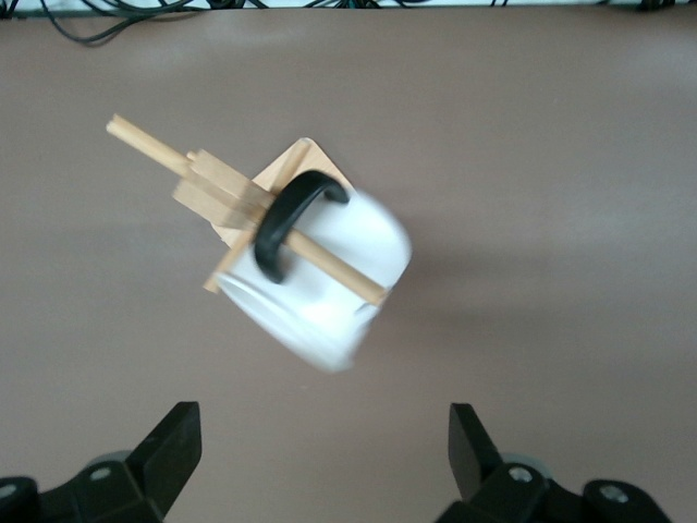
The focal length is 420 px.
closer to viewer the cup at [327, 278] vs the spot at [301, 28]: The cup at [327, 278]
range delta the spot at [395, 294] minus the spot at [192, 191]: 0.340 m
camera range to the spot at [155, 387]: 0.526 m
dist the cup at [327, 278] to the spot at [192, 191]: 0.077 m
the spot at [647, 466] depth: 0.532 m
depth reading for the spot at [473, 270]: 0.522 m
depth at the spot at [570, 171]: 0.517 m
